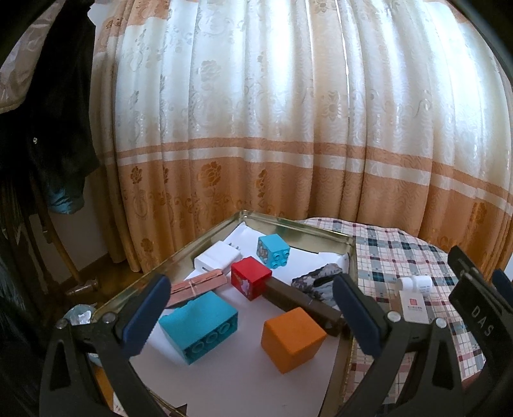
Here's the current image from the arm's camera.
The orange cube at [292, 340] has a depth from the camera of 127 millimetres.
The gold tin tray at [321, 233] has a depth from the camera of 296 millimetres.
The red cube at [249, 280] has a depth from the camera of 204 millimetres.
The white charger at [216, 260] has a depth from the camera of 242 millimetres.
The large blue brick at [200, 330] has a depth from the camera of 139 millimetres.
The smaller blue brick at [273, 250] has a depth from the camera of 259 millimetres.
